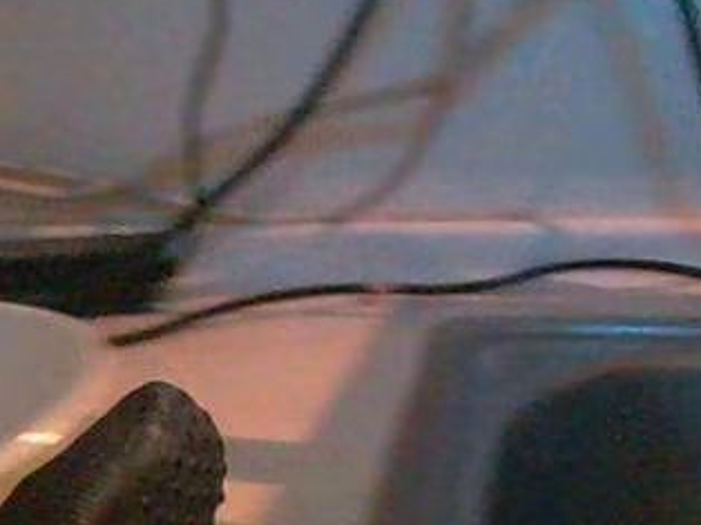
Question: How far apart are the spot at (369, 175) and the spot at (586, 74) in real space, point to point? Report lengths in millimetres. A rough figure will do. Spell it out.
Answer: One hundred twenty-six millimetres

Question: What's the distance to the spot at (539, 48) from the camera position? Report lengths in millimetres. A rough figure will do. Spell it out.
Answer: Four hundred sixty millimetres

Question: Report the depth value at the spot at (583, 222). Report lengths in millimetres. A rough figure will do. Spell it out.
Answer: Four hundred eighty-five millimetres

